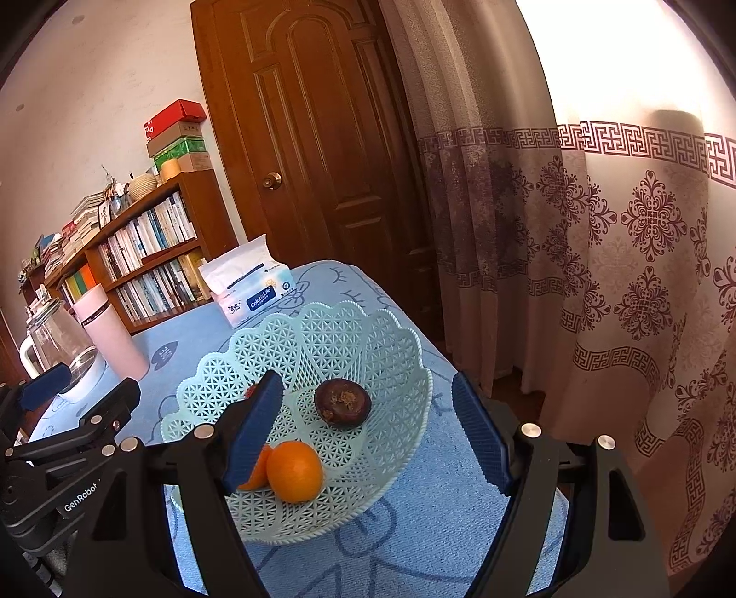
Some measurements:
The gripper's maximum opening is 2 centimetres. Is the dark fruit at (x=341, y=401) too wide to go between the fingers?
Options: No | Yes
Yes
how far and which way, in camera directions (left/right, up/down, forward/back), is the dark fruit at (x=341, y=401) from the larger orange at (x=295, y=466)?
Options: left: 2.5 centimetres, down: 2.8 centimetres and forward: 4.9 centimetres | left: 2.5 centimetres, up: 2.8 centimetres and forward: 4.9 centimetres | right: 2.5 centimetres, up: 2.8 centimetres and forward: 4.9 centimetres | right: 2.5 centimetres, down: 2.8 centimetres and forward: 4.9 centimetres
right: 2.5 centimetres, up: 2.8 centimetres and forward: 4.9 centimetres
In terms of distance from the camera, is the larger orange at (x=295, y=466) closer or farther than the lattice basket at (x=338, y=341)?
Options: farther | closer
closer
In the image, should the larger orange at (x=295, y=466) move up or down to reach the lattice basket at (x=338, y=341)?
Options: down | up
up
